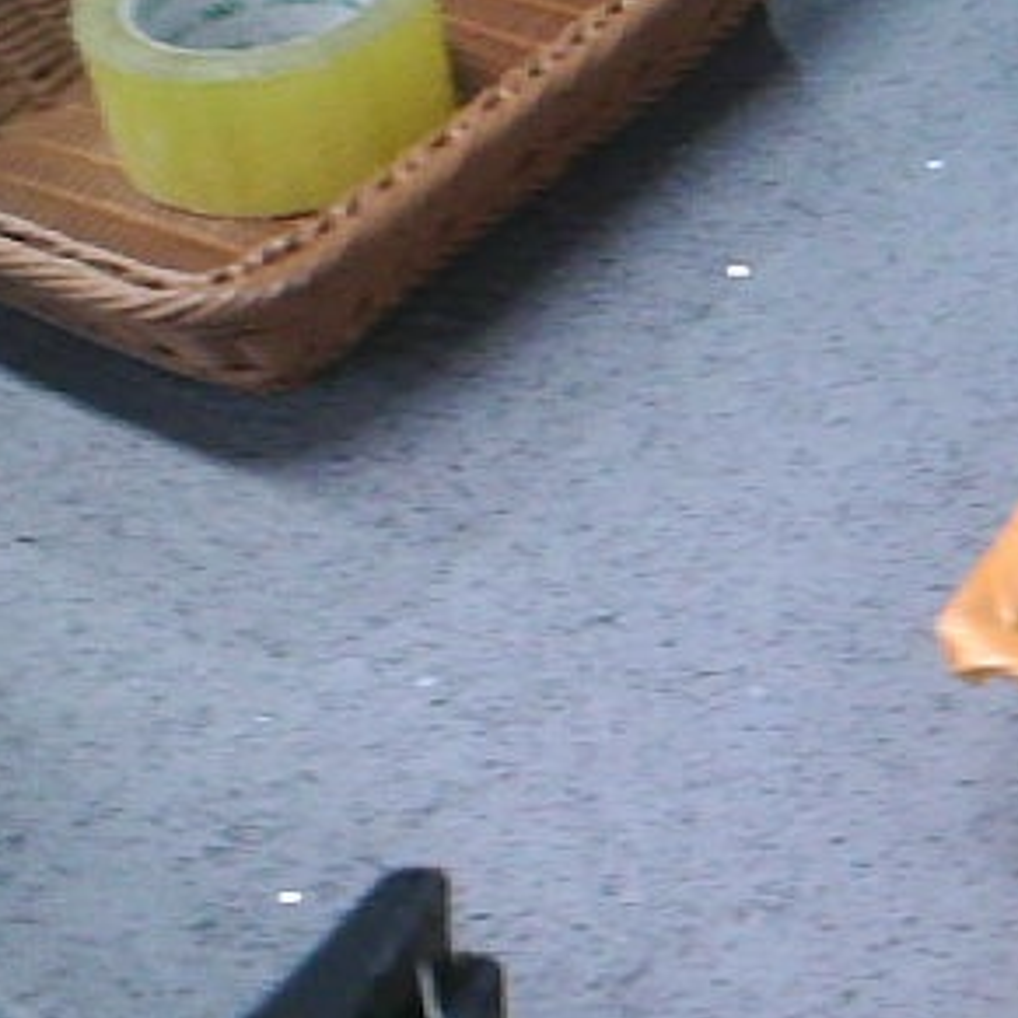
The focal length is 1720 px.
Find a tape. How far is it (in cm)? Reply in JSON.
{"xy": [264, 50], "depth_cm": 51.3}
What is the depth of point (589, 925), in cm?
36.4
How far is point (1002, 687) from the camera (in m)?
0.41
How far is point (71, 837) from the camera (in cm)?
38.8
